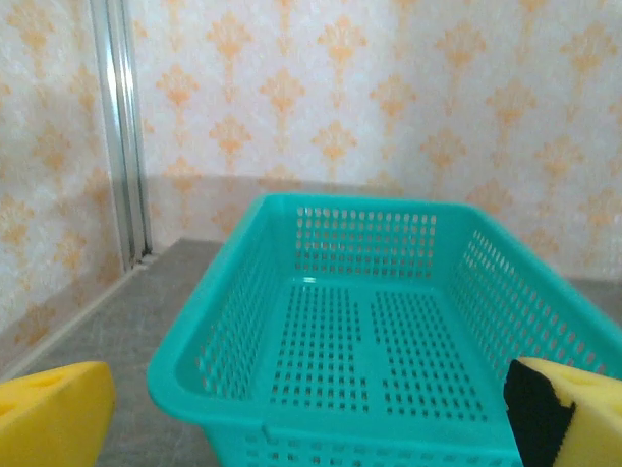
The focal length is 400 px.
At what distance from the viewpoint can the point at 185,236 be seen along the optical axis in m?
0.608

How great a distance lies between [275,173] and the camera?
559 millimetres

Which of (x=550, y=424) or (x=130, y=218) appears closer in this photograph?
(x=550, y=424)

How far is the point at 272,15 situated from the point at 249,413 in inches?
18.67

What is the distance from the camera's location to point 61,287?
472mm

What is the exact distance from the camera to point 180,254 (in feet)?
1.813

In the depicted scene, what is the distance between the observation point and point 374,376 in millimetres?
336

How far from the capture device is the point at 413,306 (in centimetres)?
44.5

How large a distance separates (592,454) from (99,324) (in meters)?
0.418

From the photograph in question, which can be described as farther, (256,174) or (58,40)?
(256,174)

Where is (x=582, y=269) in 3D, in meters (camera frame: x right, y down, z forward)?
(0.372, 0.049, 0.552)

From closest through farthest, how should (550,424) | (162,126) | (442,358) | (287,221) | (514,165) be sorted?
(550,424) < (442,358) < (287,221) < (514,165) < (162,126)

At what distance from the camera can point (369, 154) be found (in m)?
0.535

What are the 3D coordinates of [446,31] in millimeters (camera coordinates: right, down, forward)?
(161, -241, 476)

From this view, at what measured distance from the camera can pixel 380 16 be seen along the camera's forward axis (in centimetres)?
47.8

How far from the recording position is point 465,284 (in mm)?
434

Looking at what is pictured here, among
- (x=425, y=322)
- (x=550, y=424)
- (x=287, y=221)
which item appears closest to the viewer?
(x=550, y=424)

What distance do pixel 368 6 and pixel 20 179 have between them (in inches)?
16.97

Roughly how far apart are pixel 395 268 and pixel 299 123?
226 mm

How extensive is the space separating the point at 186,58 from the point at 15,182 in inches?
10.11

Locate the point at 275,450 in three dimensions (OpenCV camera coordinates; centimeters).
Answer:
(-1.7, 10.1, 18.5)

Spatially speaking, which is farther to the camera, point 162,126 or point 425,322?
point 162,126
